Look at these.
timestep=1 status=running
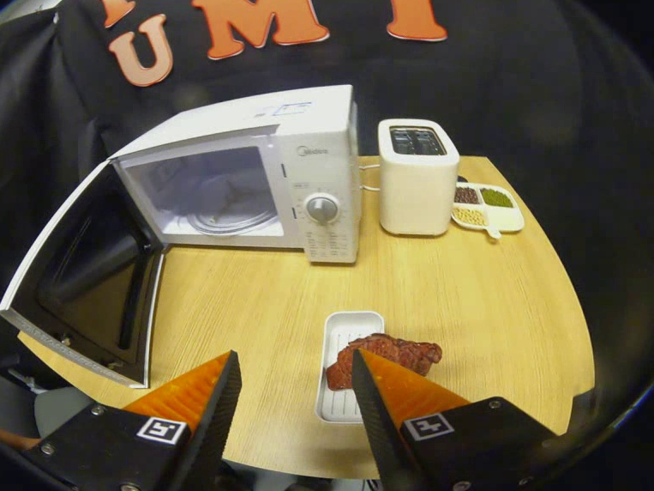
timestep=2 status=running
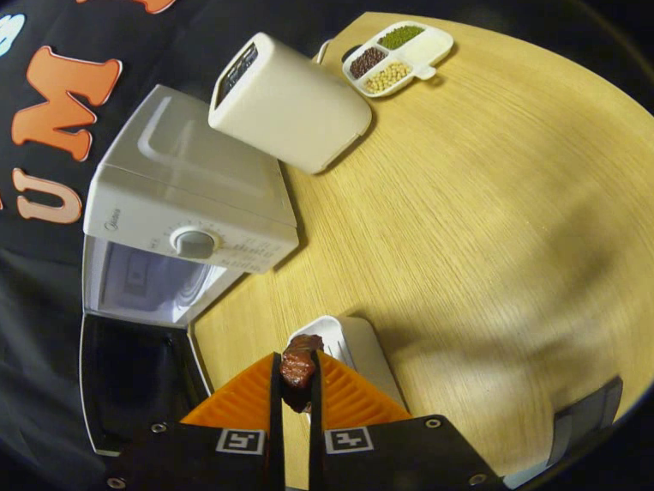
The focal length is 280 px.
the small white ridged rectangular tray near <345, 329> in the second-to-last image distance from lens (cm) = 34.0
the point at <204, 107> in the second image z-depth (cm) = 37.7
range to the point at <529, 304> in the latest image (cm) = 15.8
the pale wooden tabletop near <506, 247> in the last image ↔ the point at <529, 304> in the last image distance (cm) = 5.2
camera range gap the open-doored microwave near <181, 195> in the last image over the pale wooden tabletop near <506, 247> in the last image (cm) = 4.8
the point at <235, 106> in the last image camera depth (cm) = 22.9
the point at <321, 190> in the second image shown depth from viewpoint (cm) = 34.4
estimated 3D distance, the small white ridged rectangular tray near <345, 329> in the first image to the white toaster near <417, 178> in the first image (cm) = 26.1
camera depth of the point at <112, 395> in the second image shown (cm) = 27.1
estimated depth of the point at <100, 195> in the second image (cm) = 17.6
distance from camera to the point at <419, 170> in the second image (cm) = 25.2
